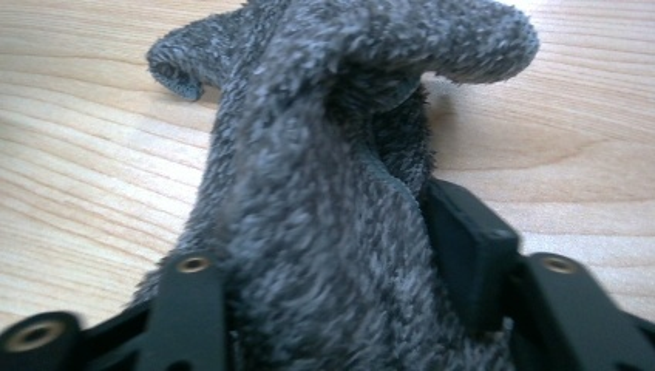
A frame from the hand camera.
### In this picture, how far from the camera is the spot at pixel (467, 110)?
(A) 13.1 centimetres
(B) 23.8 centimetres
(A) 13.1 centimetres

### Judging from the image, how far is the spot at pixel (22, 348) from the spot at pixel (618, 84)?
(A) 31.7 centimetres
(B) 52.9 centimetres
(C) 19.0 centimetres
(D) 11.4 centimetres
(C) 19.0 centimetres

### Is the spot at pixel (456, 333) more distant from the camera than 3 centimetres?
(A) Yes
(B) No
(A) Yes

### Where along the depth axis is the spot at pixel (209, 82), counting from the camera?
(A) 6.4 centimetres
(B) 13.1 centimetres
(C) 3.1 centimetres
(B) 13.1 centimetres

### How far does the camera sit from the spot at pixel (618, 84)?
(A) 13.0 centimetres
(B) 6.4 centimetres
(A) 13.0 centimetres

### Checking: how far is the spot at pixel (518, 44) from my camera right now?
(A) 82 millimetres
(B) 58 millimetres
(A) 82 millimetres

